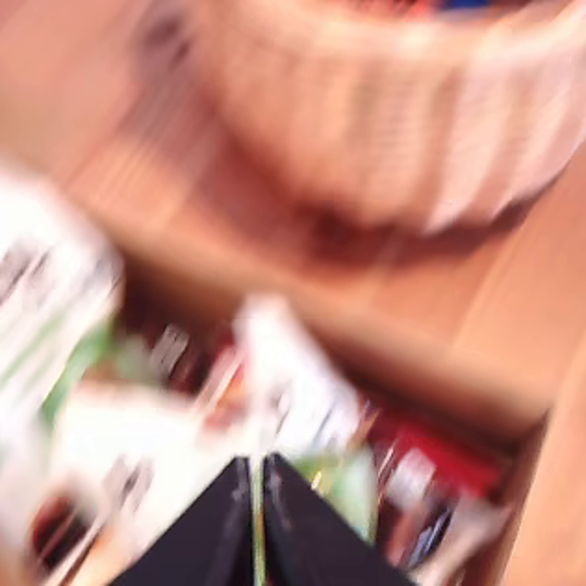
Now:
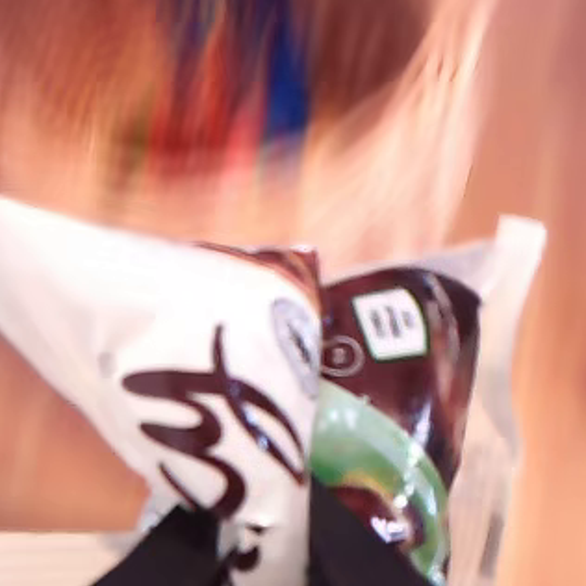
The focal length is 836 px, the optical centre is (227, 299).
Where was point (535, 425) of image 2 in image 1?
out of view
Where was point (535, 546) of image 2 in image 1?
out of view
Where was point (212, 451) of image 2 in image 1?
moved
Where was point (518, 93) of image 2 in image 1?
out of view
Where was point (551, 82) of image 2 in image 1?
out of view
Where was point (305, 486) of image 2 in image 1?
moved
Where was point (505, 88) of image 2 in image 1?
out of view
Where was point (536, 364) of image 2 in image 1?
out of view
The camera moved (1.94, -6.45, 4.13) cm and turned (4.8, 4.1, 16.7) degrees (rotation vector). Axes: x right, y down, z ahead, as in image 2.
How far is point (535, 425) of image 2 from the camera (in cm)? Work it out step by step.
Same point in image 1: out of view, so can't triangulate
Estimated depth ~ 33.8 cm
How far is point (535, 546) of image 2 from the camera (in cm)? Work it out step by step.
Same point in image 1: out of view, so can't triangulate
Estimated depth ~ 31.8 cm
